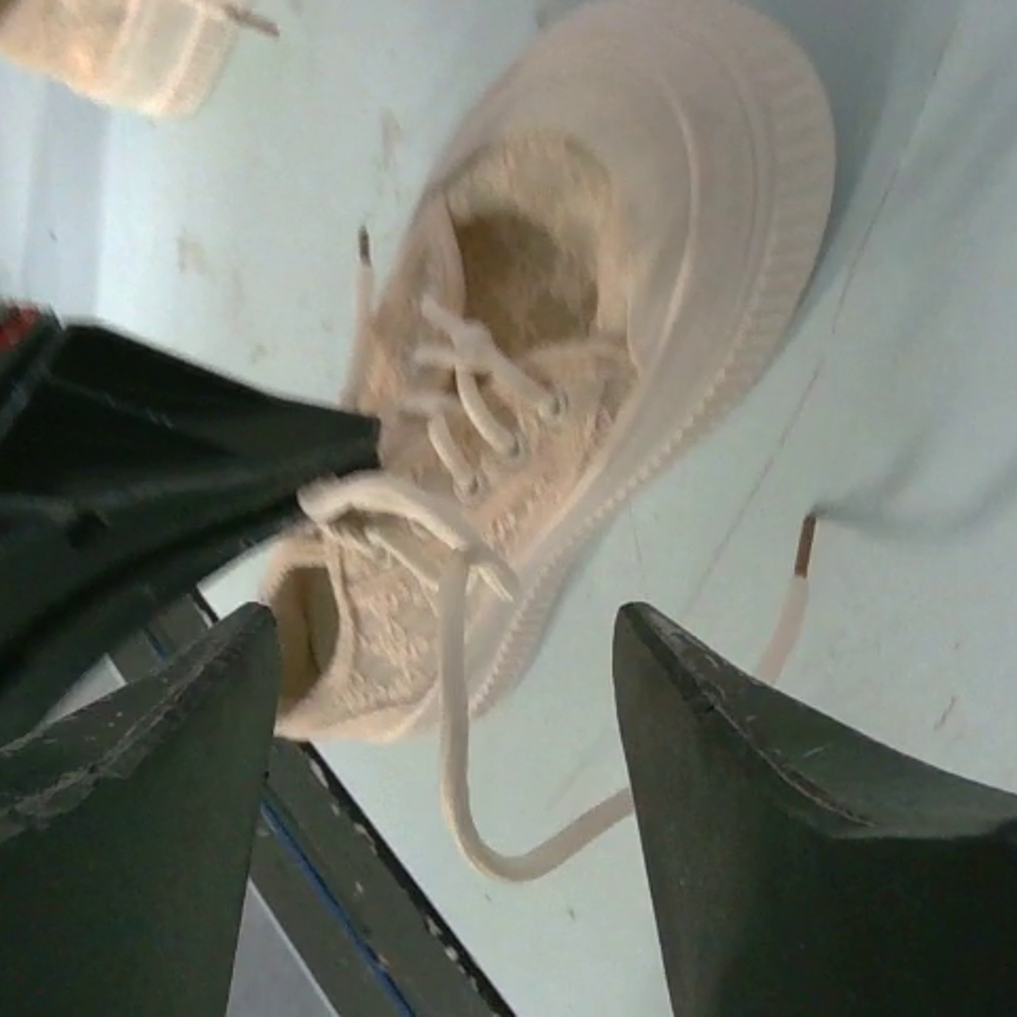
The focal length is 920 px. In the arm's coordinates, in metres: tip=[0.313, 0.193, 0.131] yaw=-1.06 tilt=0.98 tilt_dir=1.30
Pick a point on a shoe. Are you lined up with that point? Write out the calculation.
Shoe: pixel (573, 327)
Where the gripper would land, going straight down: (799, 489)
Offset right in the picture ≈ -0.045 m
Offset up in the picture ≈ 0.041 m
Picture right, in the arm's axes = (cos(yaw), sin(yaw)) = (cos(-1.06), sin(-1.06)) = (0.489, -0.872)
Picture up, in the arm's axes = (-sin(yaw), cos(yaw)) = (0.872, 0.489)
Move = offset right × picture right + offset up × picture up = -0.045 × (0.489, -0.872) + 0.041 × (0.872, 0.489) = (0.014, 0.059) m
Goal = tip + move = (0.313, 0.193) + (0.014, 0.059) = (0.327, 0.252) m
Length of the move = √(0.014² + 0.059²) = 0.061 m
Lined up (within 0.02 m)? 0.061 ≥ 0.02, so no
